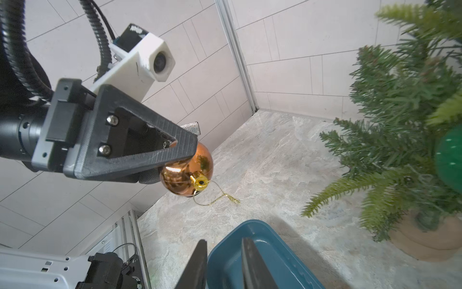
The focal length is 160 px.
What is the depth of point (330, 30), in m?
0.425
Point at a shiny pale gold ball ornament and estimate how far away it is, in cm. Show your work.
Location: (185, 176)
Endpoints: (168, 189), (211, 158)
Size in the image = √((211 - 168)² + (189 - 158)²) = 53 px
Real size ≈ 4.6 cm
Distance from the camera = focal length × real size / size in the image = 160 × 4.6 / 53 = 13.9 cm
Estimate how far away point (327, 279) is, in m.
0.297
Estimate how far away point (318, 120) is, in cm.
58.5
